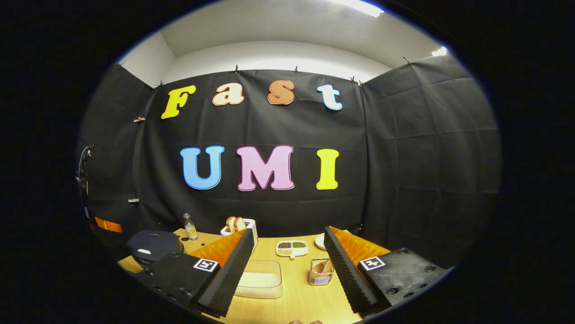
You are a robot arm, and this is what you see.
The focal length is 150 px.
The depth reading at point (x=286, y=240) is 0.72 metres.
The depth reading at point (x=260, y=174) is 0.88 metres.
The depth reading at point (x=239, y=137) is 0.89 metres.
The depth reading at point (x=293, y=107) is 1.00 metres.
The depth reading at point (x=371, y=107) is 1.13 metres.
